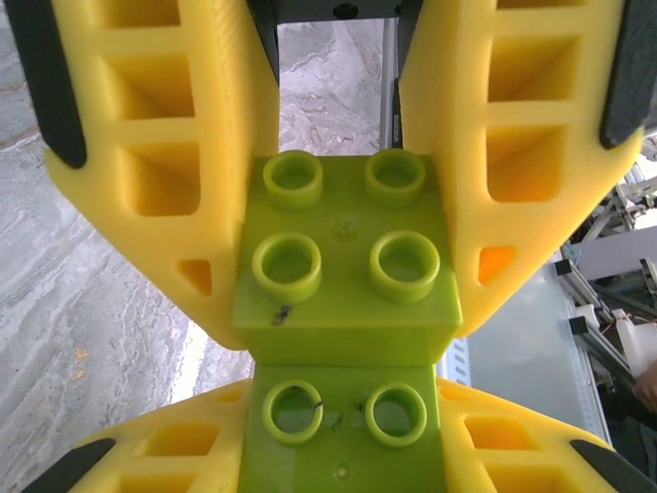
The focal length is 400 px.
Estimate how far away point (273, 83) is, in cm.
9.3
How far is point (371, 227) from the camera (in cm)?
6.2
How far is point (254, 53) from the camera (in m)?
0.069
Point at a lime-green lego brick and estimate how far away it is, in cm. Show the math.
Location: (345, 326)
Edges: (240, 260), (451, 260)
Apparent size = 451 − 240 = 211 px
Actual size ≈ 3.1 cm
Depth = focal length × actual size / apparent size = 400 × 3.1 / 211 = 5.9 cm
